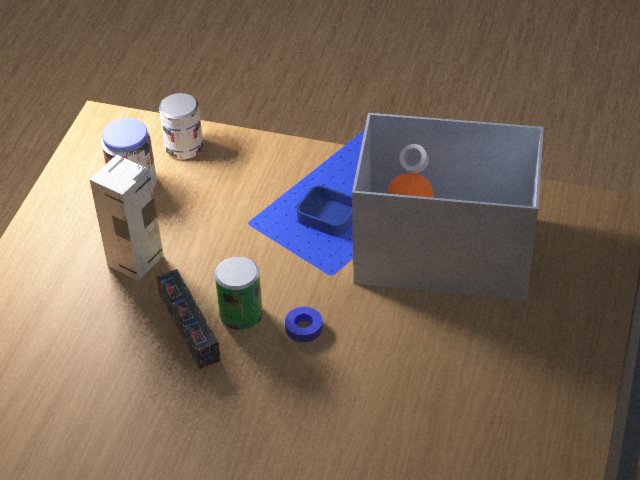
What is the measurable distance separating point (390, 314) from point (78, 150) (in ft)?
2.402

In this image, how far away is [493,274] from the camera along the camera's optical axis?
2.254 m

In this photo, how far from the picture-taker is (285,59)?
3871 millimetres

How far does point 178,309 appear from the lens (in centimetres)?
223.0

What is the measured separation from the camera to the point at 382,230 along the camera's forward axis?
2.220 metres

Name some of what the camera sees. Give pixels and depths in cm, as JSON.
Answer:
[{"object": "tray", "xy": [326, 210], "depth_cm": 245.0}]

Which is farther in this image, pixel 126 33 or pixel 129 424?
pixel 126 33

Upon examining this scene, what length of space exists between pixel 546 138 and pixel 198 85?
99.1 centimetres

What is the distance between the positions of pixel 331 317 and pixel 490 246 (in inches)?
11.67

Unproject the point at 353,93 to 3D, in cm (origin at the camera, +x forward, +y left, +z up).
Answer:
(375.5, -9.4, 41.2)

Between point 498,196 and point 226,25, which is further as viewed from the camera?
point 226,25

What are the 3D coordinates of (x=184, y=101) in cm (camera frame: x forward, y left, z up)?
(251.2, 25.5, 26.1)

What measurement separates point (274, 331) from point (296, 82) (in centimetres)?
165.4

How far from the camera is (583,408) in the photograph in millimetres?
2125

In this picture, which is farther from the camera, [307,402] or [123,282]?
[123,282]

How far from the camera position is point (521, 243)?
2191mm

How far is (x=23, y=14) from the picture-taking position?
4.060m

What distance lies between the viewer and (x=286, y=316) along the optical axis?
2253 millimetres
